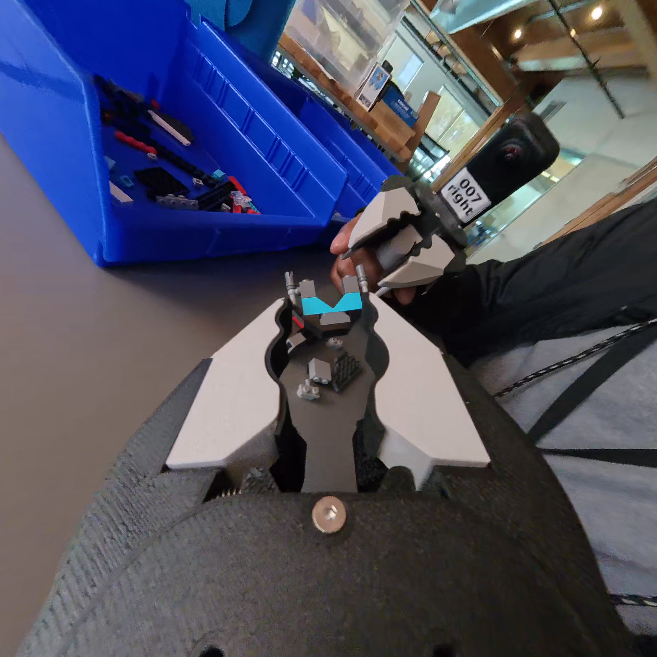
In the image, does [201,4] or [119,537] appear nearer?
[119,537]

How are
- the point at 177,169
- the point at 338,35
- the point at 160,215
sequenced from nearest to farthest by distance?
the point at 160,215, the point at 177,169, the point at 338,35

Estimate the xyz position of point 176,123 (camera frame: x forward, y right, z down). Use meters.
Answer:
(0.328, -0.181, -0.243)

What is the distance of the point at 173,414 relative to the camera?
0.07 m

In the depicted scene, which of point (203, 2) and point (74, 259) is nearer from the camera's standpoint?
point (74, 259)

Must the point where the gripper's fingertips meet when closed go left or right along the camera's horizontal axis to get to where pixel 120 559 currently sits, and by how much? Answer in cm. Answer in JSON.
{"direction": "left", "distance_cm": 3.6}

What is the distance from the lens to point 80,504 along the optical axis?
10.9 centimetres

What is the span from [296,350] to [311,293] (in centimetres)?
9.3

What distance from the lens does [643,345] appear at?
0.25 meters

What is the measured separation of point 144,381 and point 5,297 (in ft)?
0.24

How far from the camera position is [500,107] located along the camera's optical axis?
4969mm

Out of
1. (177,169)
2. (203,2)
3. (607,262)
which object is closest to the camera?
(177,169)

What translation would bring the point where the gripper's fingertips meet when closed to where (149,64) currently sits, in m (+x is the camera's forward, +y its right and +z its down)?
(0.164, -0.206, -0.287)

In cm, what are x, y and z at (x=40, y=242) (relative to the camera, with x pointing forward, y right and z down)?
(16.0, -16.7, -5.0)

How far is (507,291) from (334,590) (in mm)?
449

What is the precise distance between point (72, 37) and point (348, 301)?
0.39 meters

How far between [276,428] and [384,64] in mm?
1874

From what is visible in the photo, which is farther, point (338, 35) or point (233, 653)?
point (338, 35)

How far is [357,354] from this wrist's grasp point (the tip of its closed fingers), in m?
0.14

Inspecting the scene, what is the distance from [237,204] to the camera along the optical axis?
0.30 m

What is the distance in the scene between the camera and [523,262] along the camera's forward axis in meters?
0.40

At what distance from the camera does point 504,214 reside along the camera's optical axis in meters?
4.79

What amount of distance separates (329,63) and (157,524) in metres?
1.74

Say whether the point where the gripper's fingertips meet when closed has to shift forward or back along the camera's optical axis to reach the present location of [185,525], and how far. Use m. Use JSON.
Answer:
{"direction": "back", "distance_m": 0.103}

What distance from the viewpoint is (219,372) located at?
87 mm

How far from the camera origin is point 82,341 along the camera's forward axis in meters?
0.14

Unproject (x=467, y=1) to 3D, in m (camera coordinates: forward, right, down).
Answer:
(3.681, 1.857, -4.361)
